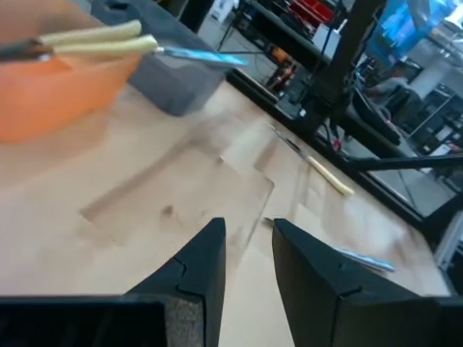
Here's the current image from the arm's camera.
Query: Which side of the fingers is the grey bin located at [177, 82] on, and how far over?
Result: Left: 71 mm.
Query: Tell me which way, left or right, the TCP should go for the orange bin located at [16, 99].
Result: Left.
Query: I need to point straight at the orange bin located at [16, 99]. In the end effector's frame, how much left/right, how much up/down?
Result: Left: 154 mm, up: 32 mm.
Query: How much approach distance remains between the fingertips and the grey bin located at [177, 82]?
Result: About 338 mm.
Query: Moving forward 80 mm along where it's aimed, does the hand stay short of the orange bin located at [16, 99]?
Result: Yes.
